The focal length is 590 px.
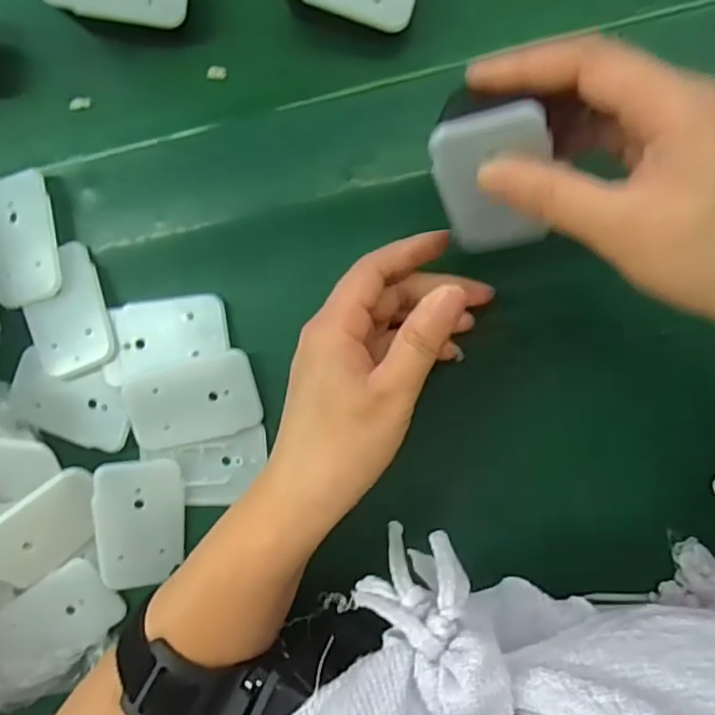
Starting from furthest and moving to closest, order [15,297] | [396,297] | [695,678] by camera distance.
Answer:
[15,297], [396,297], [695,678]

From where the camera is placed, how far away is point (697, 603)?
30.3 centimetres

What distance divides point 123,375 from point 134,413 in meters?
0.021

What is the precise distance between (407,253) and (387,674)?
16.7 cm

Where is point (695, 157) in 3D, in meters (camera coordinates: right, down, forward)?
(0.109, -0.065, 0.190)

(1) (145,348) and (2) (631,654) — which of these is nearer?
(2) (631,654)

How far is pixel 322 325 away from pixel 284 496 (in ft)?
0.232

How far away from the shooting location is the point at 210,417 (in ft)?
1.036

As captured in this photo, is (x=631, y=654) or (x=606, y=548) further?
(x=606, y=548)

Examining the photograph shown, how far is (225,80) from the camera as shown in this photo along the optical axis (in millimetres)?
319

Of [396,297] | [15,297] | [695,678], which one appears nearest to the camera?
[695,678]

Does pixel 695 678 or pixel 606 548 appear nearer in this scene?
pixel 695 678

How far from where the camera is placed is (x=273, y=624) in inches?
10.54

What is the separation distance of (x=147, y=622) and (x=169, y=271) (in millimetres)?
172

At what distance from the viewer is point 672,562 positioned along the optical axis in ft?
1.027

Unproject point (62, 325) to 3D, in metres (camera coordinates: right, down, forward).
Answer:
(-0.156, -0.017, 0.312)

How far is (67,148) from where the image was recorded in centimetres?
33.1

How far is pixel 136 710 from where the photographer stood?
0.252 metres

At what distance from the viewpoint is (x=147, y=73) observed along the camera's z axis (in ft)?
1.049

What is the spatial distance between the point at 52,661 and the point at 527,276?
31.5cm

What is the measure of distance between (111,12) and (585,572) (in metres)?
0.373

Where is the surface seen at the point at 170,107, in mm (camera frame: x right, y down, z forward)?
(-105, -140, 326)

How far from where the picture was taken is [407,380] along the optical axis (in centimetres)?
24.6
